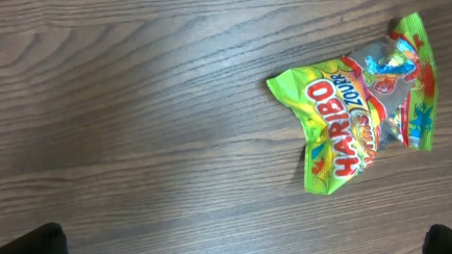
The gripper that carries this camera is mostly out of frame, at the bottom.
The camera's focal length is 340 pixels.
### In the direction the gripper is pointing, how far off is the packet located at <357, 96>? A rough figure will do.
23 centimetres

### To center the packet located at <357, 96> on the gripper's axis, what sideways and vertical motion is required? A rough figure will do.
11 centimetres to the right; 5 centimetres down

